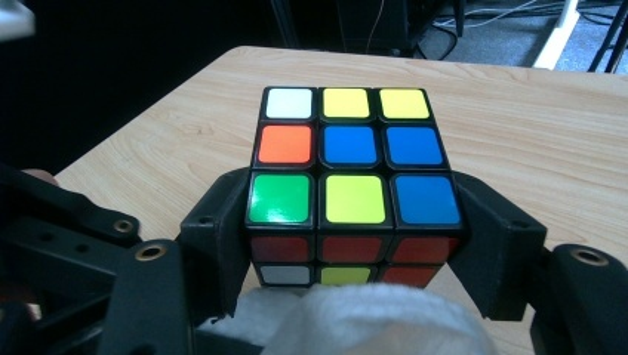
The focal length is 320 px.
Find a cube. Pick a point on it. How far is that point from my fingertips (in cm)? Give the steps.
Where the fingertips would meet: at (338, 196), depth: about 11.2 cm
Cube: at (353, 145), depth: about 8.3 cm
Forward = object depth - fingertip depth = 8.3 - 11.2 = -2.9 cm
Right of the fingertips: about 0.1 cm
Down from the fingertips: about -1.5 cm
Total distance = sqrt(forward^2 + right^2 + down^2) = sqrt((-2.9)^2 + 0.1^2 + (-1.5)^2) = 3.3 cm
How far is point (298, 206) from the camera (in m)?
0.073
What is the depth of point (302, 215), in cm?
7.1
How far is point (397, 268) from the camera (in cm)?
8.3
